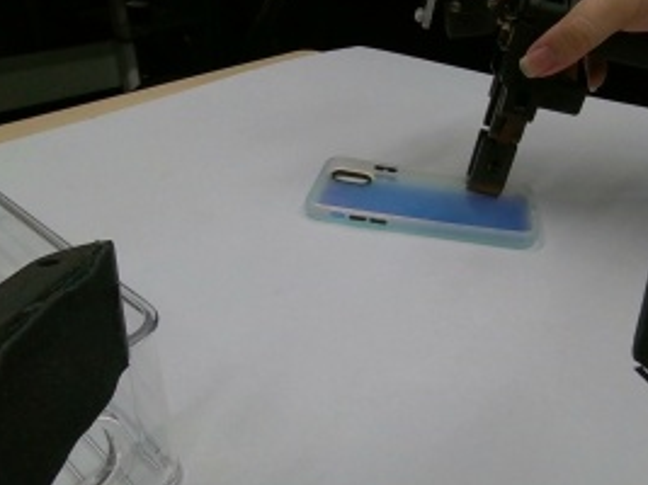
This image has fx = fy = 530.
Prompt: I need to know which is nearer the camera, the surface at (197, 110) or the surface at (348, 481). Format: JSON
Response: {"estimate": "surface at (348, 481)"}

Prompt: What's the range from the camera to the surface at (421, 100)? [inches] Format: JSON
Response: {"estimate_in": 21.5}

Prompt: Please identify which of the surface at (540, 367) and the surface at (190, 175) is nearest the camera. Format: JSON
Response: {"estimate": "surface at (540, 367)"}

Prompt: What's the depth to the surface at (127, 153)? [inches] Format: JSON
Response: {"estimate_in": 16.6}

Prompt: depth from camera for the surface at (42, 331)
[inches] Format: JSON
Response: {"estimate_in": 2.7}

